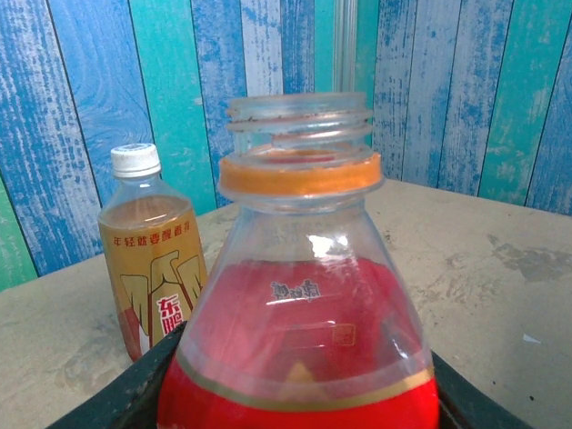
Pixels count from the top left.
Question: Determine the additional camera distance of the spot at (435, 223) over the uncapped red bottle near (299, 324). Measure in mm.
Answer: approximately 485 mm

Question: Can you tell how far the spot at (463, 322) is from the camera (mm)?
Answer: approximately 338 mm

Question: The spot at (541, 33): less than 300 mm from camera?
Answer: no

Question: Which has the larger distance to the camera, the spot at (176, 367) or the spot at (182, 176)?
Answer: the spot at (182, 176)

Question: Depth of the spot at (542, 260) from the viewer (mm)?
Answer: approximately 435 mm

